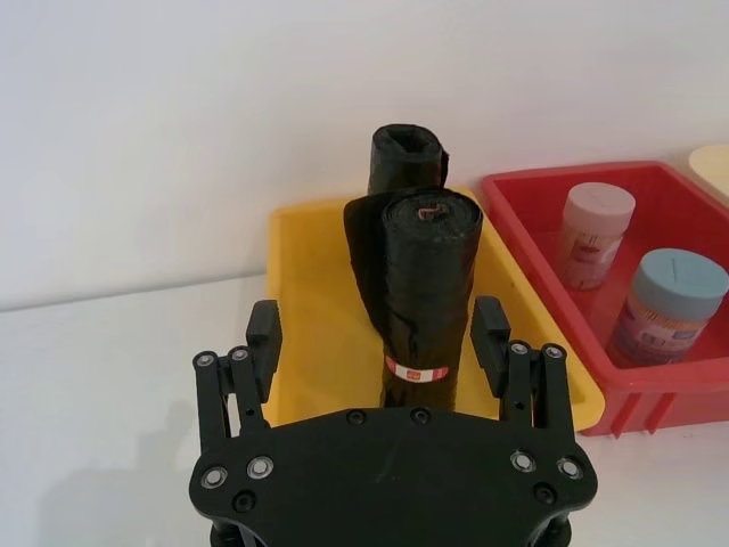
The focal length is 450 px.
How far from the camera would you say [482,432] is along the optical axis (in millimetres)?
108

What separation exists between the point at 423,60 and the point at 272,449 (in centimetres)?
33.8

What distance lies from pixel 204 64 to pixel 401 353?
26.4cm

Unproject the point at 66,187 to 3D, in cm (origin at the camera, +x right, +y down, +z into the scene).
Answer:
(-25.3, -7.8, 37.8)

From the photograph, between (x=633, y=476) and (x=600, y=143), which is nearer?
(x=633, y=476)

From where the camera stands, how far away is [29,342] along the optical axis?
0.387m

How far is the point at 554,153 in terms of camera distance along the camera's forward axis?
424mm

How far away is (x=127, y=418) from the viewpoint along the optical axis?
0.324 metres

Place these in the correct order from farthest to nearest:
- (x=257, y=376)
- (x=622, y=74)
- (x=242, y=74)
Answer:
1. (x=622, y=74)
2. (x=242, y=74)
3. (x=257, y=376)

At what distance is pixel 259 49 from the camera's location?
336mm

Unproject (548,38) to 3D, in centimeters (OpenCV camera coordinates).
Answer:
(14.8, -19.4, 35.9)

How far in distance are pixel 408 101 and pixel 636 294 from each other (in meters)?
0.229

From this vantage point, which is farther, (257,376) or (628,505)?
(628,505)

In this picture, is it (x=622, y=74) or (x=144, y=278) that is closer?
(x=622, y=74)

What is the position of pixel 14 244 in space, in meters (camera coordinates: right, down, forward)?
(-0.318, -0.032, 0.403)

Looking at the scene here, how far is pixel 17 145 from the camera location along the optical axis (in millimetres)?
351

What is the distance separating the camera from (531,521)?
0.089 m

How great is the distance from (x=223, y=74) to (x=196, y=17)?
0.041m

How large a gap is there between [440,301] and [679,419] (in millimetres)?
202

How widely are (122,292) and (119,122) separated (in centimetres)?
17.5

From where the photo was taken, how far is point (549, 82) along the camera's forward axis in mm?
381

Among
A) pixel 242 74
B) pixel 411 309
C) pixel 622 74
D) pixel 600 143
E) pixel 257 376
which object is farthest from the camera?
pixel 600 143

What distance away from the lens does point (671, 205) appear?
1.342 feet
